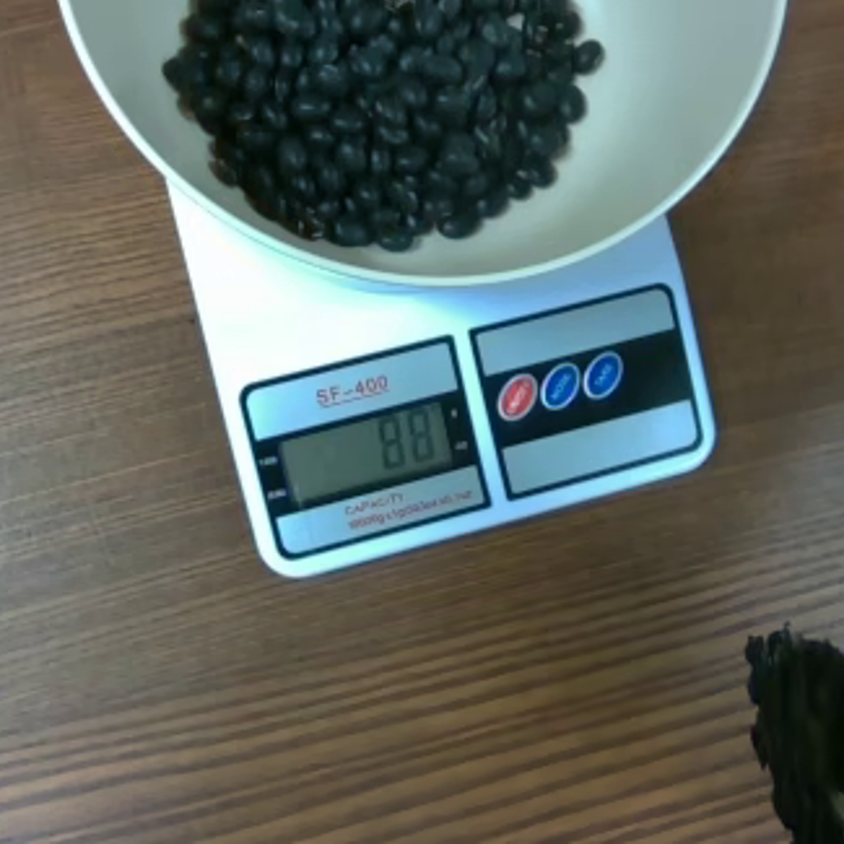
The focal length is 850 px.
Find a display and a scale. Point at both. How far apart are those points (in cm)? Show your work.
Display: at (385, 450), depth ~ 26.2 cm
Scale: at (442, 411), depth ~ 26.3 cm
Gap in the image plane ~ 2.1 cm
Depth gap = 26.3 - 26.2 = 0.1 cm
Straight-line distance = sqrt(gap in the image plane**2 + depth gap**2) = sqrt(2.1**2 + 0.1**2) = 2.1 cm
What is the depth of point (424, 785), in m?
0.274
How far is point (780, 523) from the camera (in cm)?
29.2
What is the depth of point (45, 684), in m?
0.265
